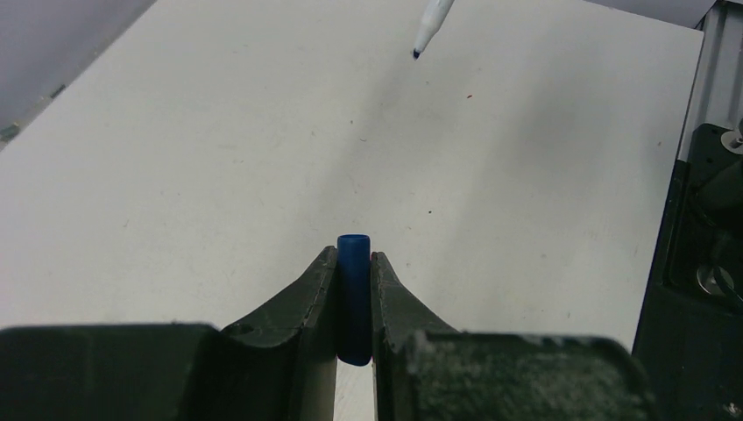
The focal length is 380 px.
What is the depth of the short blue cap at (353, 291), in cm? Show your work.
Physical span ≈ 4.3 cm
Edges: (353, 234), (355, 365)
Span in the image = √((355 − 353)² + (365 − 234)²) = 131 px
Distance = focal length × physical span / span in the image = 380 × 4.3 / 131 = 12.5 cm
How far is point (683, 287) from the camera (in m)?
0.340
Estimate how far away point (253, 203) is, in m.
0.404
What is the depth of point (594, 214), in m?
0.380
